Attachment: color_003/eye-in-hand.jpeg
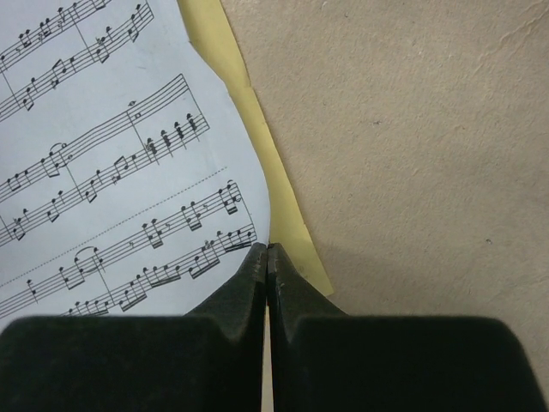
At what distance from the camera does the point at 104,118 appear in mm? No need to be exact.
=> 172
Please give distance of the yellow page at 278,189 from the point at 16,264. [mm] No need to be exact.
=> 139
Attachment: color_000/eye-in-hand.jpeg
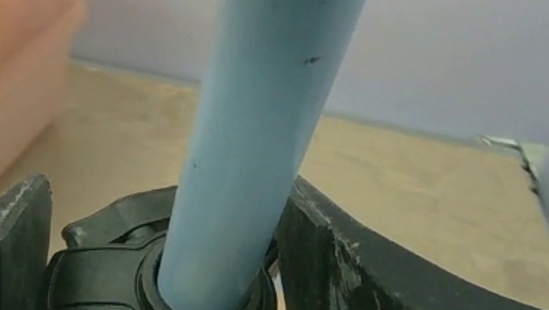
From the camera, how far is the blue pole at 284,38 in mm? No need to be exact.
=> 84
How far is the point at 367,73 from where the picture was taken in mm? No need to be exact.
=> 610
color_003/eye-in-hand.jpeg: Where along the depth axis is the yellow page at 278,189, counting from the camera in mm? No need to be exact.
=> 170
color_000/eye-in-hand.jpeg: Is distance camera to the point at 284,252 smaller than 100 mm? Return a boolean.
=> False
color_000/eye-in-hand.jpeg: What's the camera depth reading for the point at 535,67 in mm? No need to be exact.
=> 608
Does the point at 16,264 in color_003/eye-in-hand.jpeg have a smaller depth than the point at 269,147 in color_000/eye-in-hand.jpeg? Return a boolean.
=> False
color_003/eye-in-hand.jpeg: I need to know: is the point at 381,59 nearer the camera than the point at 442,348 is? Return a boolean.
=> False
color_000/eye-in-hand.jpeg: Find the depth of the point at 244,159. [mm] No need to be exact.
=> 99
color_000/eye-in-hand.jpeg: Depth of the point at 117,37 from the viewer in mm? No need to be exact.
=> 588
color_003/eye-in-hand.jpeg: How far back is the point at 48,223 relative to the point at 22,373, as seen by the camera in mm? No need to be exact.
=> 150
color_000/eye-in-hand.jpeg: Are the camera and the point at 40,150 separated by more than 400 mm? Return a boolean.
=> True
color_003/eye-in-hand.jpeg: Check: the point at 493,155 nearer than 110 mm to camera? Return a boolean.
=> False
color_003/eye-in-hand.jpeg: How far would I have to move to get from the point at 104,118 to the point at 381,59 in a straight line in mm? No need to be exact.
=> 126
